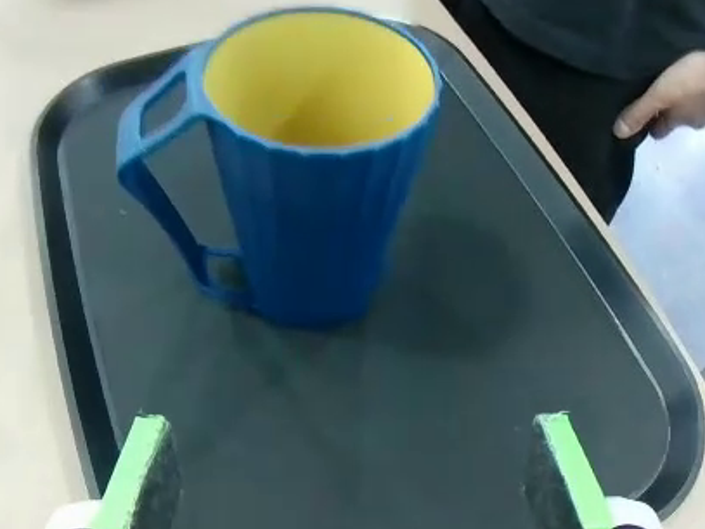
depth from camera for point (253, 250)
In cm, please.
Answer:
23.1 centimeters
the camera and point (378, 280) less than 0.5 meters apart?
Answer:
Yes
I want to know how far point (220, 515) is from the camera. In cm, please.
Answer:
22.7 centimeters
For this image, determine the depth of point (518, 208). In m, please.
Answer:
0.331 meters
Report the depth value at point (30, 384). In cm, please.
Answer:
25.1 centimeters
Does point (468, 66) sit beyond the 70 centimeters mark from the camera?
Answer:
No
